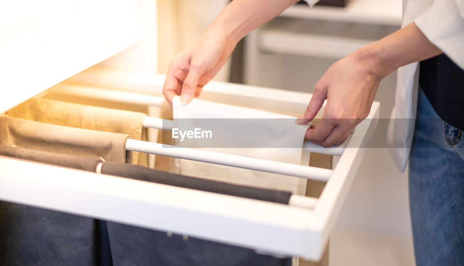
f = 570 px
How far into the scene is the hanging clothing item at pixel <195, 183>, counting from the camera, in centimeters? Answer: approx. 62.6 cm
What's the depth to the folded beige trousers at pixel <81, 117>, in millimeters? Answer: approx. 799 mm
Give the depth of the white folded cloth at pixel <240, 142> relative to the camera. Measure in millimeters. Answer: approx. 781 mm
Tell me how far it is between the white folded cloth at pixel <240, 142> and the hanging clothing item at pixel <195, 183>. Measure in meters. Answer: approx. 0.169 m
